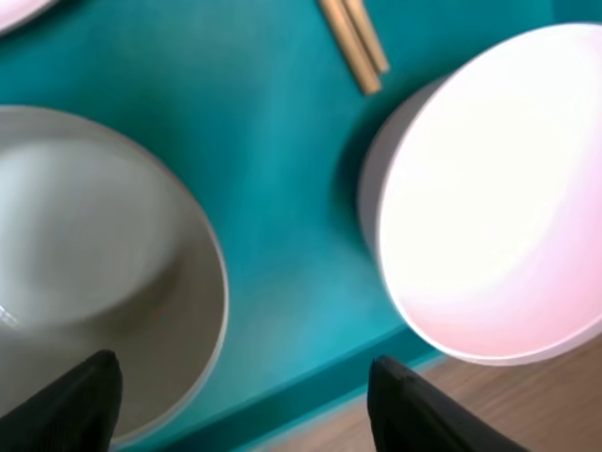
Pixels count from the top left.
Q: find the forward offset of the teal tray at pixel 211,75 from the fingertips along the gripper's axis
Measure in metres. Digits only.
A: 0.101
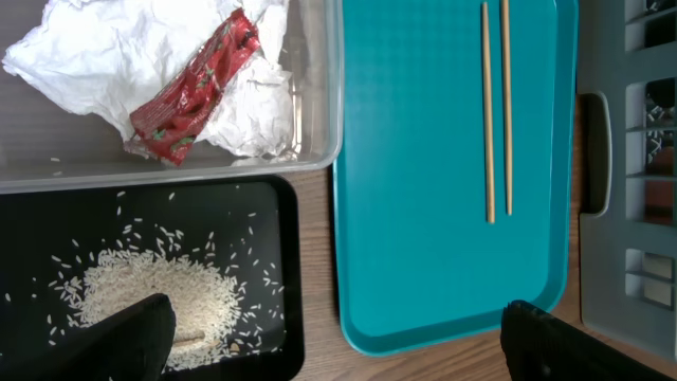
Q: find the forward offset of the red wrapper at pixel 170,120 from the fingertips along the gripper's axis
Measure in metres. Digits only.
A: 0.166
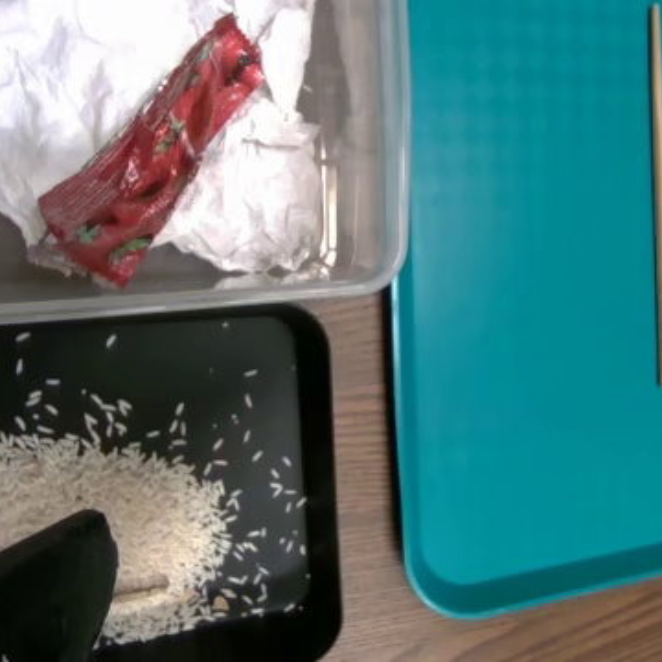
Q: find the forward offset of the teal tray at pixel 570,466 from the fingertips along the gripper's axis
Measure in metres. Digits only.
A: 0.239
